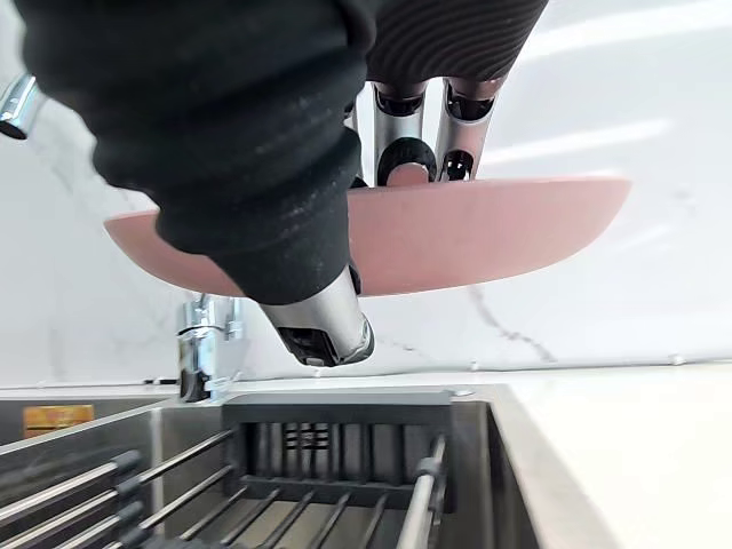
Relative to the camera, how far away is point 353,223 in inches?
4.17

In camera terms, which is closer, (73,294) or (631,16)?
(631,16)

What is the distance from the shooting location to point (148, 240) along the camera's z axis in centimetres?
12.1

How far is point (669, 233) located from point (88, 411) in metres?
0.687

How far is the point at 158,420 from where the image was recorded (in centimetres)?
32.1

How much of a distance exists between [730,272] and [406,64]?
0.490m

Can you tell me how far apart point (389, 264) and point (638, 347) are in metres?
0.404

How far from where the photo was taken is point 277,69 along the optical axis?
43 mm

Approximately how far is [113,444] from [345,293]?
1.058ft

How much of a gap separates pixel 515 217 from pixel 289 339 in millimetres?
80

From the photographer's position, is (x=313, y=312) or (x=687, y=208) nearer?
(x=313, y=312)

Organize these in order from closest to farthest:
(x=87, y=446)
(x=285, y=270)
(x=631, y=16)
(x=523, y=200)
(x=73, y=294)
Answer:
1. (x=285, y=270)
2. (x=523, y=200)
3. (x=87, y=446)
4. (x=631, y=16)
5. (x=73, y=294)

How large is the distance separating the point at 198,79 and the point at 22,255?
2.498ft

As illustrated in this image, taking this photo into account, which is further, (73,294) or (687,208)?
(73,294)

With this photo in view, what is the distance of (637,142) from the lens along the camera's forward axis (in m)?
0.390

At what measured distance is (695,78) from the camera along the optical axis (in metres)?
0.366

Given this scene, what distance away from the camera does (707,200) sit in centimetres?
38.5

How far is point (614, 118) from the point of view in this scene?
387 mm

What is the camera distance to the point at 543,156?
404mm

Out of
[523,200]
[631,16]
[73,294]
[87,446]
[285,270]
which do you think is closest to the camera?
[285,270]

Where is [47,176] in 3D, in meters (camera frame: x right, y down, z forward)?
(-0.512, -0.182, 0.558)

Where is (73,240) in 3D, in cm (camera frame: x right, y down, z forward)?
(-45.6, -7.4, 54.7)

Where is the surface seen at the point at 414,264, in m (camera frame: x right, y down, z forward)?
(0.020, -0.008, 0.119)
